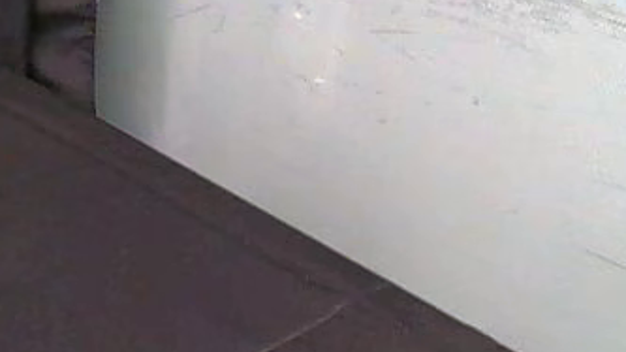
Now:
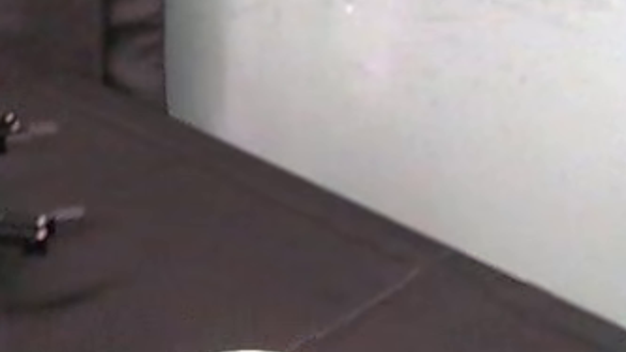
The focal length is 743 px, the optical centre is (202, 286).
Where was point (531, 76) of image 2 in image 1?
[483, 99]
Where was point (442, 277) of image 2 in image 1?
[372, 313]
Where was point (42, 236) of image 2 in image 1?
out of view
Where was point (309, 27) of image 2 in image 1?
[254, 34]
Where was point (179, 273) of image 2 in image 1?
[67, 290]
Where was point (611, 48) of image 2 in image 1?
[570, 73]
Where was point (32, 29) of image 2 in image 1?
out of view
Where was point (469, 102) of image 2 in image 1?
[417, 124]
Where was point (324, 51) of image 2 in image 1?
[268, 61]
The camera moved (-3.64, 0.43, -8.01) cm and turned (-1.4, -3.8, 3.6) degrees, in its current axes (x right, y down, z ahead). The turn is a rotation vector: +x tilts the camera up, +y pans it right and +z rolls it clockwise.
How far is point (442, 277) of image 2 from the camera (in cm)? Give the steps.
Same point in image 1: (372, 313)
Lens distortion: small
Without the rotation = (372, 313) rotated by (1.4, 3.8, -3.6) degrees = (425, 283)
Shift in x = 425 - 442 = -17 px
Pixels from centre = 425 - 202 = 223 px
Depth = (focal length · move right - pixels from centre · move ahead) / shift = (743 · (-3.64) - 223 · (-8.01)) / (-17) = (-2704.52 - (-1786.23)) / (-17) = -918.29 / (-17) = 54.0 cm
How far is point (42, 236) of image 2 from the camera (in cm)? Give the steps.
Same point in image 1: out of view, so can't triangulate
Depth ≈ 43.4 cm
